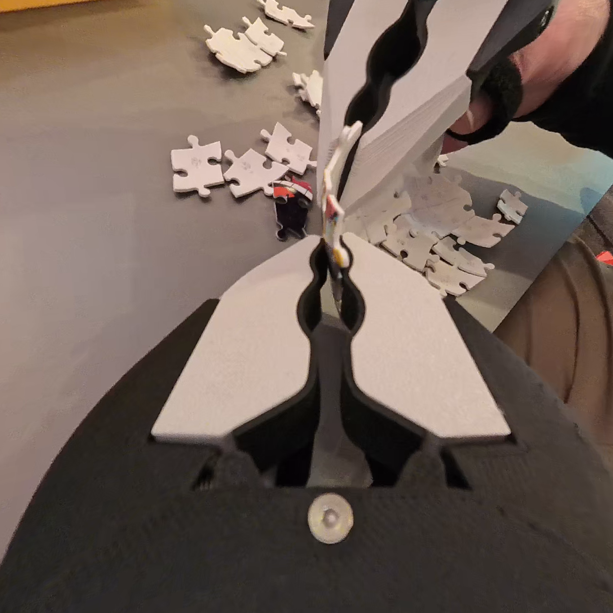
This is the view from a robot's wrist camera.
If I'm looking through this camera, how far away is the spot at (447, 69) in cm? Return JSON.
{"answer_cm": 11.4}
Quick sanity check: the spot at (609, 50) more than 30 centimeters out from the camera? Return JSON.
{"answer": false}
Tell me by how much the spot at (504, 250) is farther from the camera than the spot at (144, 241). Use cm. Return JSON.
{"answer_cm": 8.9}
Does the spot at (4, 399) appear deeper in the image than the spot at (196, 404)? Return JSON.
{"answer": true}
